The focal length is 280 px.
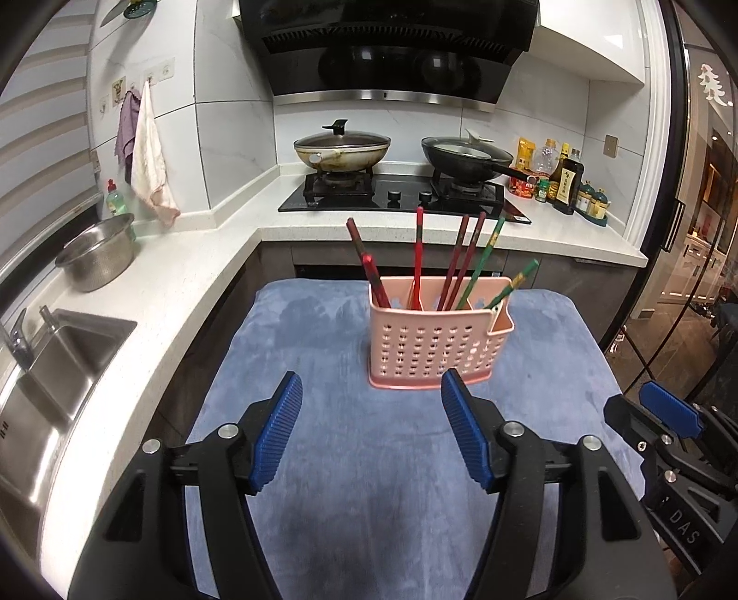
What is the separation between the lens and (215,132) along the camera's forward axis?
1.964 feet

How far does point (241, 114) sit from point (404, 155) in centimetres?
68.1

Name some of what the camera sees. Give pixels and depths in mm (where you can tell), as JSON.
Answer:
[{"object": "sink", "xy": [59, 360]}, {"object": "black pan", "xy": [465, 157], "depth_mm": 738}, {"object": "pink perforated utensil holder", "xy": [434, 341], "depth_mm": 325}, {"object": "lidded wok", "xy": [341, 152], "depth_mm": 739}, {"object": "blue cloth", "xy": [351, 479], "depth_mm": 282}, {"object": "steel bowl", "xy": [99, 254]}]

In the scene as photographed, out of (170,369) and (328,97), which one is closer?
(170,369)

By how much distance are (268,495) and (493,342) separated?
0.34 m

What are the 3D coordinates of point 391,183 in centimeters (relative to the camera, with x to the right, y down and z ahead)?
(8.1, -42.4, 97.8)

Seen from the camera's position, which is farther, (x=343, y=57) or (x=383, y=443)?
(x=343, y=57)

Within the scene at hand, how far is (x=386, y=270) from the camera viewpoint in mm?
767

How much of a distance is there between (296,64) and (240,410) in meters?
1.07

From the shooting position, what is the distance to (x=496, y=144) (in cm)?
102.2

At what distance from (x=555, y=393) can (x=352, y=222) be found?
394mm

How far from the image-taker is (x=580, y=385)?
0.37m

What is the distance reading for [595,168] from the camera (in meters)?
0.90

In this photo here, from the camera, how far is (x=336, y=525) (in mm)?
237

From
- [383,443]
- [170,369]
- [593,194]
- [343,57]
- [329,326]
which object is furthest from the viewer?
[593,194]

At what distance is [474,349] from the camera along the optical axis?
347 mm

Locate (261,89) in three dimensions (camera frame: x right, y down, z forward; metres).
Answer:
(-0.411, -0.800, 0.804)

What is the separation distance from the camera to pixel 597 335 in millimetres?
918
